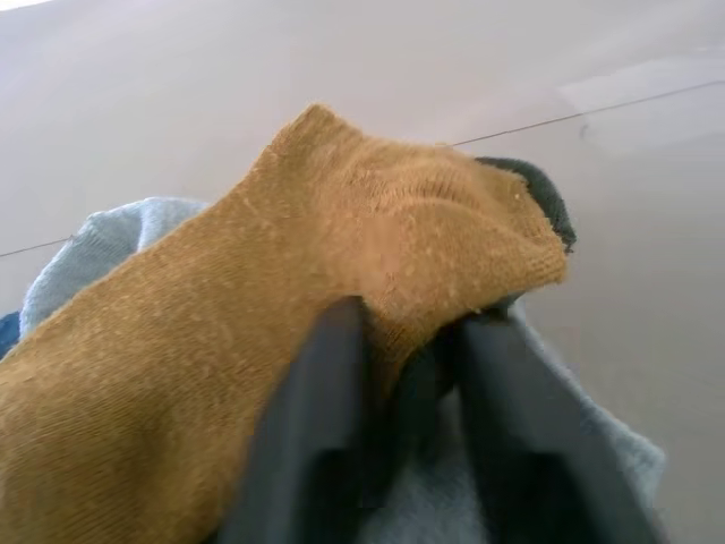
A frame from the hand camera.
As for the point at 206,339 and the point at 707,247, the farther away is the point at 707,247.
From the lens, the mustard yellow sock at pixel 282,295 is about 10.2 cm away.
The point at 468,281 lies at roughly 7.9 cm from the camera.
